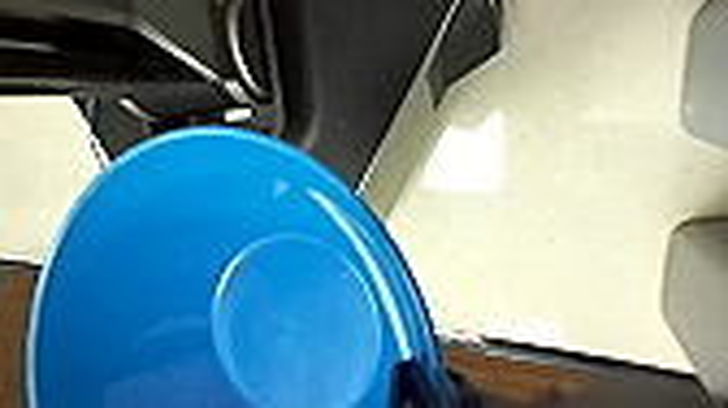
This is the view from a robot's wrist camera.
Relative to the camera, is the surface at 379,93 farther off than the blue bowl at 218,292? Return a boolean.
True
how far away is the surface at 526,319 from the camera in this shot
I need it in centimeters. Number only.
75.4
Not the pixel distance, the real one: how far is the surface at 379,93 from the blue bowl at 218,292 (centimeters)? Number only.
27.6
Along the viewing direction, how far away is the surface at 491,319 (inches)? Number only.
30.6
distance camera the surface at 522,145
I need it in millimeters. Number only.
688
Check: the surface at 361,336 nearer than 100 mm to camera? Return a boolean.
False
